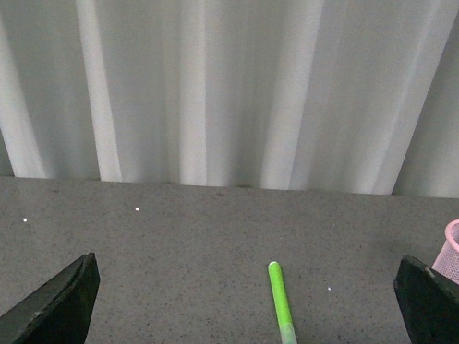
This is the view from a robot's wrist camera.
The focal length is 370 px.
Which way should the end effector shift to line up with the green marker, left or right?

I'm going with right.

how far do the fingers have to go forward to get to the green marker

That'd be 0.213 m.

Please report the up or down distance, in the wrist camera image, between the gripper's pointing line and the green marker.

About 0.249 m down.

